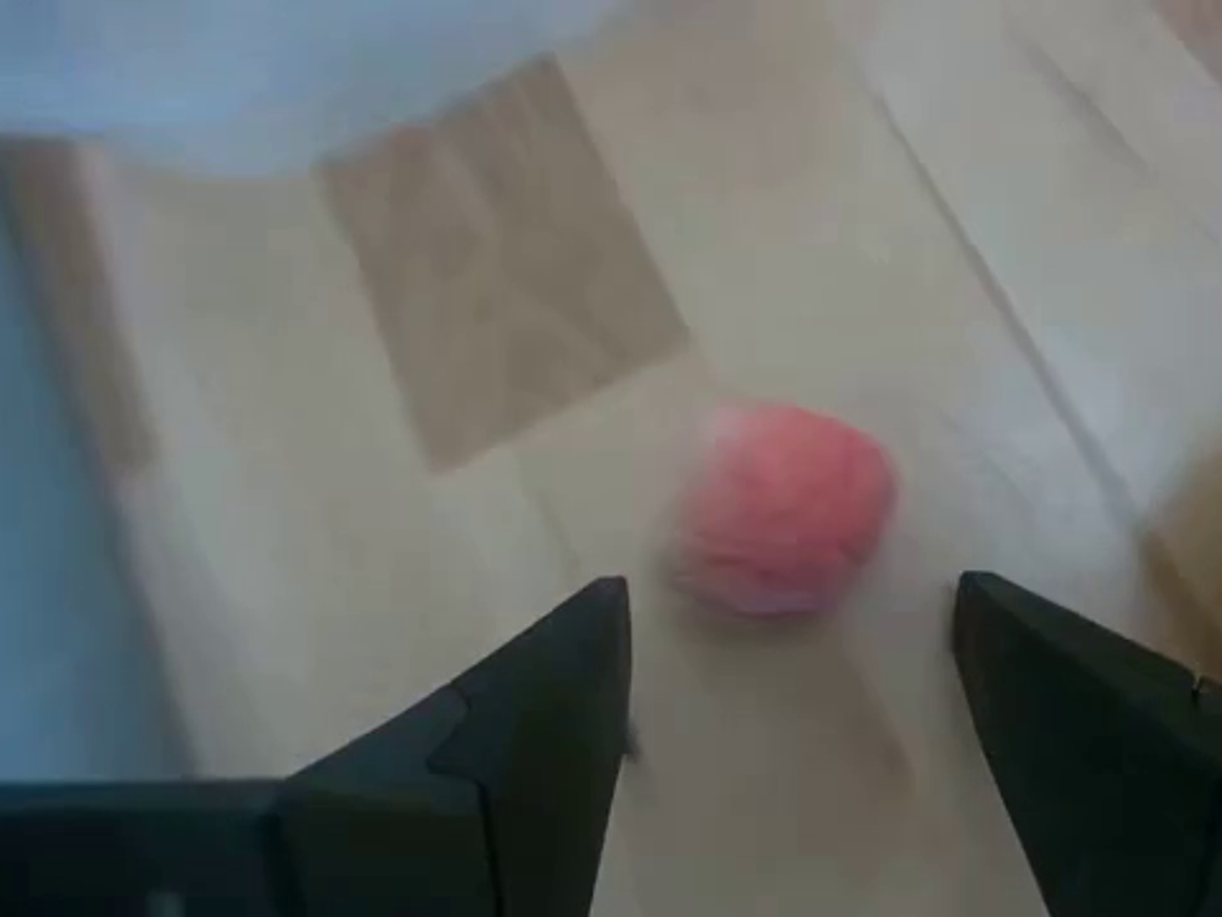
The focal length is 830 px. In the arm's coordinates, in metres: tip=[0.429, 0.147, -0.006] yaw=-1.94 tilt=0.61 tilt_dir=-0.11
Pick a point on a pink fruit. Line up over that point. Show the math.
Pink fruit: pixel (777, 510)
Going straight down, the gripper lands at: (800, 604)
Offset right in the image ≈ -0.002 m
Offset up in the image ≈ 0.010 m
Image right, in the arm's axes = (cos(yaw), sin(yaw)) = (cos(-1.94), sin(-1.94)) = (-0.361, -0.933)
Image up, in the arm's axes = (-sin(yaw), cos(yaw)) = (0.933, -0.361)
Move = offset right * image right + offset up * image up = -0.002 * (-0.361, -0.933) + 0.010 * (0.933, -0.361) = (0.010, -0.002) m
New position = tip + move = (0.429, 0.147) + (0.010, -0.002) = (0.439, 0.145) m
Length of the move = sqrt(0.010^2 + (-0.002)^2) = 0.010 m
Lined up before moving (within 0.02 m)? 0.010 < 0.02, so yes
